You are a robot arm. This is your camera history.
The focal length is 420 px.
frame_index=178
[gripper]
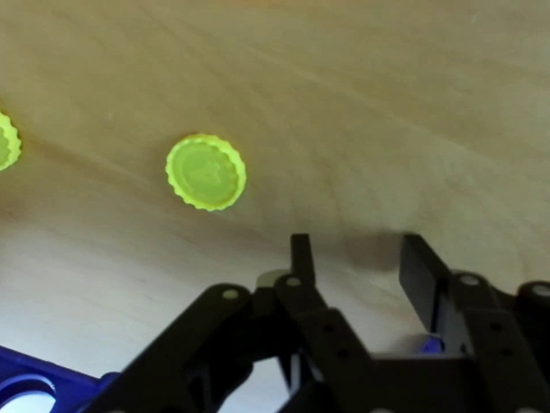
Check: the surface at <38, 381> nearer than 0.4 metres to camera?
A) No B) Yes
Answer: B
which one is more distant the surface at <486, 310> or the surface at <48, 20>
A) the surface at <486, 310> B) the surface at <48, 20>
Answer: B
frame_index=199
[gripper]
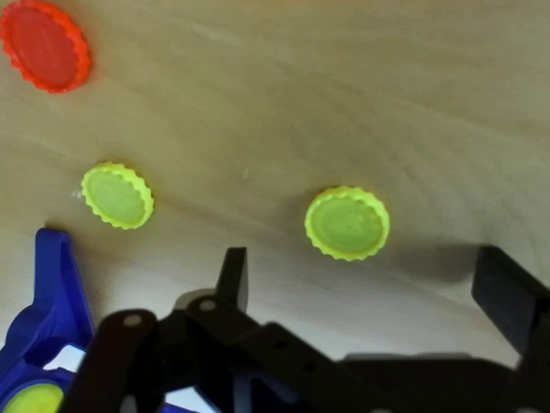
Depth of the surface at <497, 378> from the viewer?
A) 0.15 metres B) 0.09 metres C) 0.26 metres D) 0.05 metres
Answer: B
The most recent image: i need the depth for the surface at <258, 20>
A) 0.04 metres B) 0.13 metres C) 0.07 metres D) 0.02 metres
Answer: B
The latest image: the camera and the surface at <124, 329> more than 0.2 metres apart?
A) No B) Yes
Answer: A
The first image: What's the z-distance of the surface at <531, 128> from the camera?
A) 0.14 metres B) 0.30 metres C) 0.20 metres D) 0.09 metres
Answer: A
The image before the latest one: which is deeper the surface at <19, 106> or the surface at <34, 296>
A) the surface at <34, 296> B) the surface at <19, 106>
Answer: A
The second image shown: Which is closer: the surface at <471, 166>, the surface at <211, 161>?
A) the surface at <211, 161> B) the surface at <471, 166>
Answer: B
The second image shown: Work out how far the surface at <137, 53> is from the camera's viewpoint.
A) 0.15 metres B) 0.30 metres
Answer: A
